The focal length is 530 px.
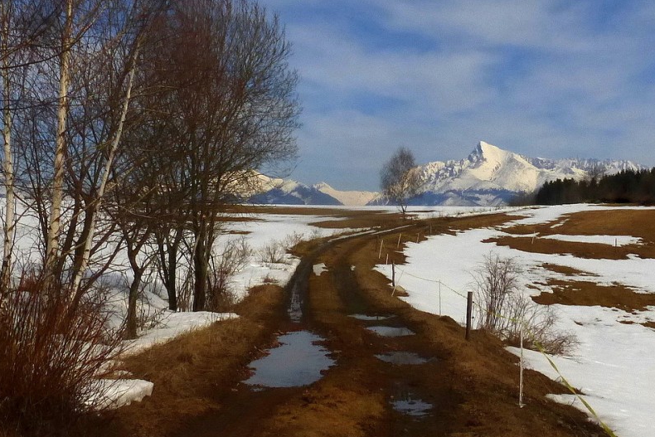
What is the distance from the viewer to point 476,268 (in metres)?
37.8

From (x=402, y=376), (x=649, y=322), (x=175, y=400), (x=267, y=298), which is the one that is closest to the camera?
(x=175, y=400)

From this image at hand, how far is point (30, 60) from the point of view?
5875mm

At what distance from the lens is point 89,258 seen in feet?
26.3

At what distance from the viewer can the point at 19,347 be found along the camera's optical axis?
4787 millimetres

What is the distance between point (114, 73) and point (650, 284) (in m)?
34.7

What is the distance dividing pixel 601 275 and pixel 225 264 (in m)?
27.3

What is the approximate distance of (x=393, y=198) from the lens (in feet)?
241

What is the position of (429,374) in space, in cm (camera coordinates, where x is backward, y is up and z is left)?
(-1058, -319, -209)

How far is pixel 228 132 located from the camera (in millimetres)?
15291

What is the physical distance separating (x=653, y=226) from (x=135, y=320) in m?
60.0

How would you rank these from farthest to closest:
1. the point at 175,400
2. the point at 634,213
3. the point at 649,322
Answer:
the point at 634,213, the point at 649,322, the point at 175,400

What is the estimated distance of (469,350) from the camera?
12386 mm

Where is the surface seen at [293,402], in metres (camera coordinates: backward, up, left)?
(-8.28, -2.92, 0.53)

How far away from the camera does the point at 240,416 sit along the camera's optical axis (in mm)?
7592

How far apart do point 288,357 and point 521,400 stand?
17.2 feet

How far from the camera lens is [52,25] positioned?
5608 mm

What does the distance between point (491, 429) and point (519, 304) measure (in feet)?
44.5

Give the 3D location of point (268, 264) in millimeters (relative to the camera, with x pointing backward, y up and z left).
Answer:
(-29909, -2646, 3350)

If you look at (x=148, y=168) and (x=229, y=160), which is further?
(x=229, y=160)

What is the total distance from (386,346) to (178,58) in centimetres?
821

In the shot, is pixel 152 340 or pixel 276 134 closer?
pixel 152 340

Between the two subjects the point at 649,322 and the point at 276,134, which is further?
the point at 649,322
